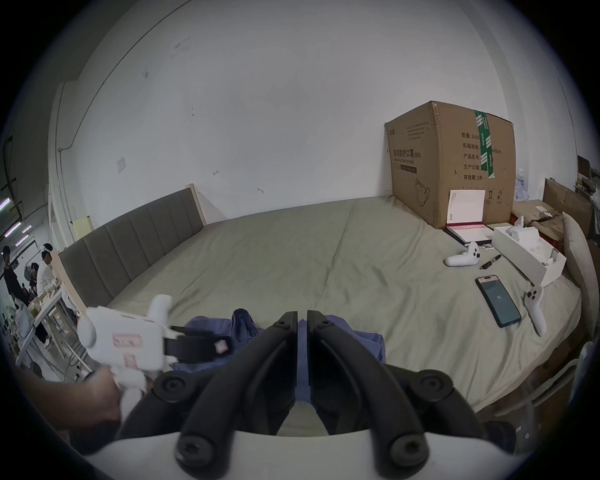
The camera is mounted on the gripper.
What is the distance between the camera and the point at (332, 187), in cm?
Approximately 116.1 cm
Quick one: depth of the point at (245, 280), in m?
Approximately 0.525 m
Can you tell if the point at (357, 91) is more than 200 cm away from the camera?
No
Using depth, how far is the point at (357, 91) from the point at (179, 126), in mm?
Approximately 1391 mm
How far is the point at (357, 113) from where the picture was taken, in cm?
Approximately 91.7 cm
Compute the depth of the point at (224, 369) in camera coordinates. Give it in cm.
Approximately 5.3 cm
